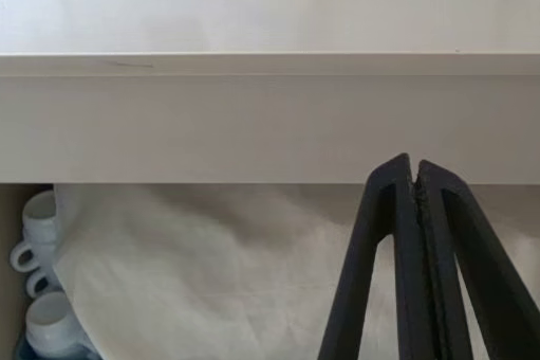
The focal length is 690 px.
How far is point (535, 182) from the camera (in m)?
0.453
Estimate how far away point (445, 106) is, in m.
0.407
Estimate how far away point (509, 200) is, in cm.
69.1
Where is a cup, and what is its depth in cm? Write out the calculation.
Location: (55, 337)
Opposite edges: (37, 299), (68, 359)
Size in pixels = sqrt((68 - 37)^2 + (359 - 299)^2) = 68 px
Physical size ≈ 7.6 cm
Distance from the camera = focal length * physical size / size in pixels = 690 * 7.6 / 68 = 77.1 cm
